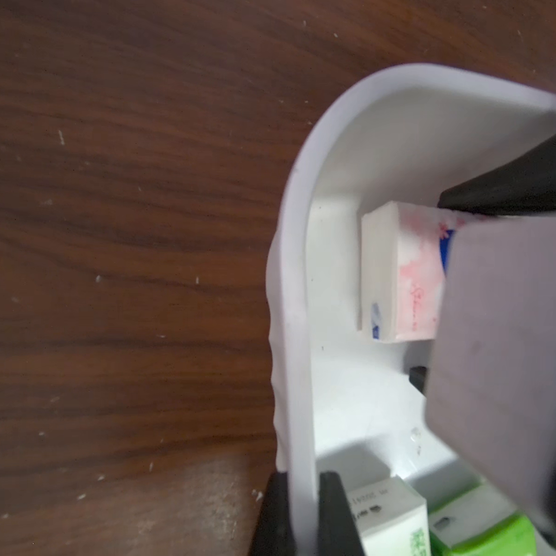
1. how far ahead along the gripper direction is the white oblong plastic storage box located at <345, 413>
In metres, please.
0.042 m in the pointing direction.
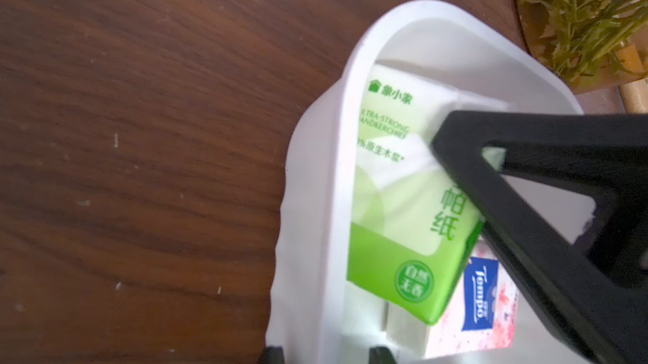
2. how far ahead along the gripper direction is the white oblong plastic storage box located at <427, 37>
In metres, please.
0.055 m in the pointing direction.
